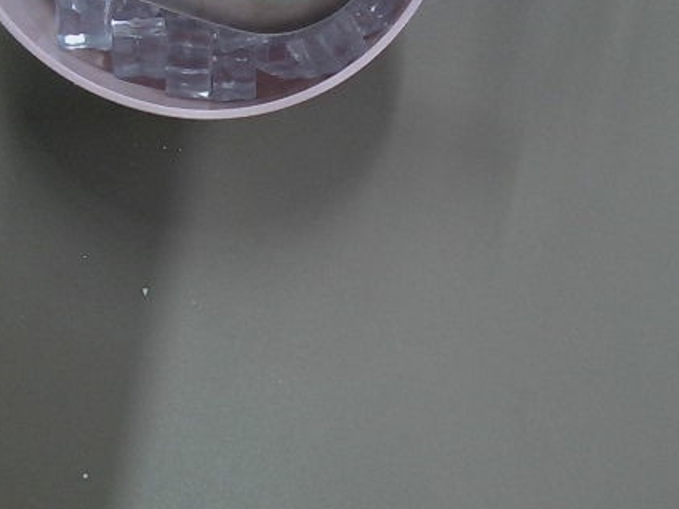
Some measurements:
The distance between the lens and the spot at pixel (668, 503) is 0.409 metres.
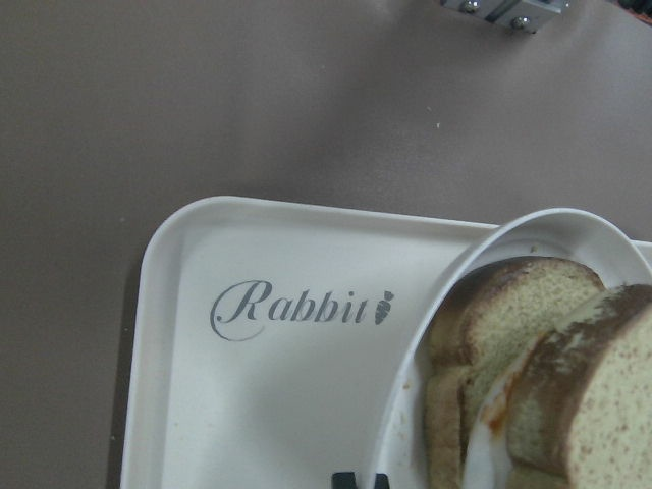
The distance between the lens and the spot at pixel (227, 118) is 0.220 metres.
